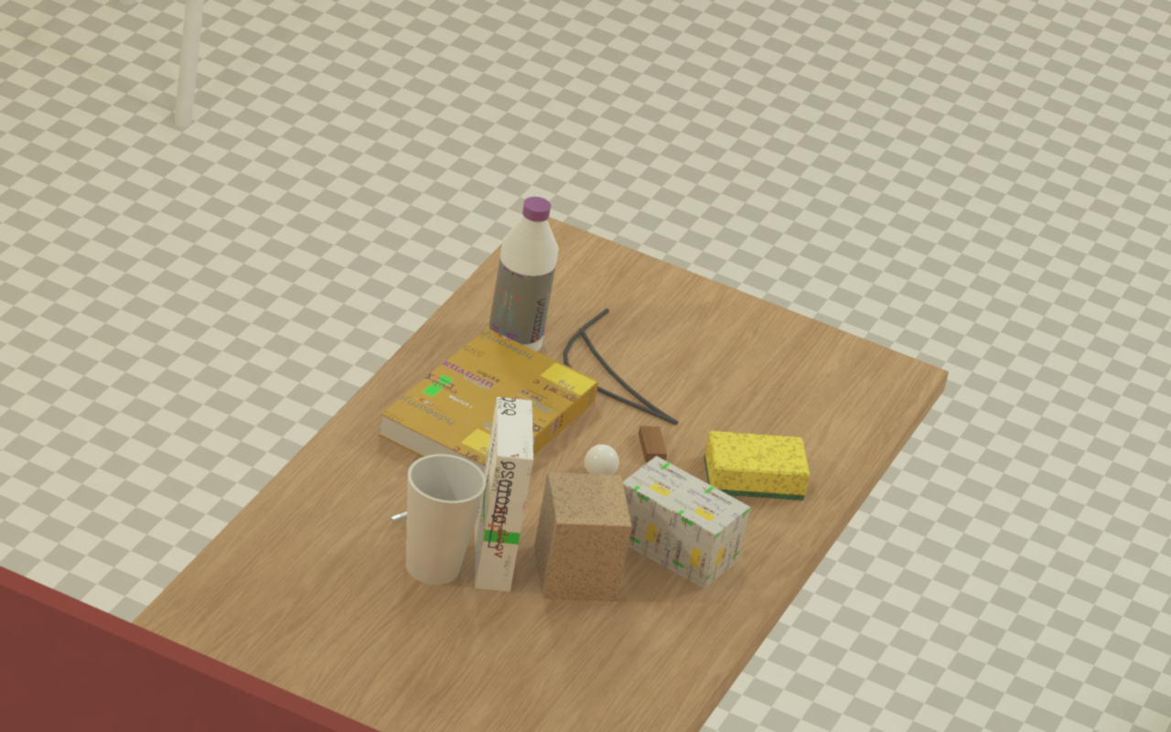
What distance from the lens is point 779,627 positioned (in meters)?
5.050

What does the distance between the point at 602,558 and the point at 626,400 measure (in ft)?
1.148

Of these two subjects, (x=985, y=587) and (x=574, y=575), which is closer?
(x=574, y=575)

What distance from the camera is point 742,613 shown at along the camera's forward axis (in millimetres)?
3715

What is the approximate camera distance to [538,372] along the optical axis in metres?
3.953

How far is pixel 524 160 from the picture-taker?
19.444ft

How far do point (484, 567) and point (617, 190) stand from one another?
89.93 inches

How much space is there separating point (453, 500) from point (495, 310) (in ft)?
1.463

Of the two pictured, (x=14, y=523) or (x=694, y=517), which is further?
(x=14, y=523)

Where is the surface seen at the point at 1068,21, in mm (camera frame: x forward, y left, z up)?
(6577, -871, 620)

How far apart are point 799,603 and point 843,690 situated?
0.184m

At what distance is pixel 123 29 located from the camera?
607.0cm

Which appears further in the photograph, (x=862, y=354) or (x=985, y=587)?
(x=985, y=587)

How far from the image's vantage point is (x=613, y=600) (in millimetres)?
3699

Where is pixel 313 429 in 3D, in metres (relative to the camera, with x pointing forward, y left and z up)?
(5.257, 0.392, -0.092)

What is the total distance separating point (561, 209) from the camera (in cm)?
582.4

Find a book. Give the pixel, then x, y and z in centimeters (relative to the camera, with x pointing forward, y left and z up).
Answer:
[471,393], at (390.4, 12.2, -3.0)

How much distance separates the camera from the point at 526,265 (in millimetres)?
3953
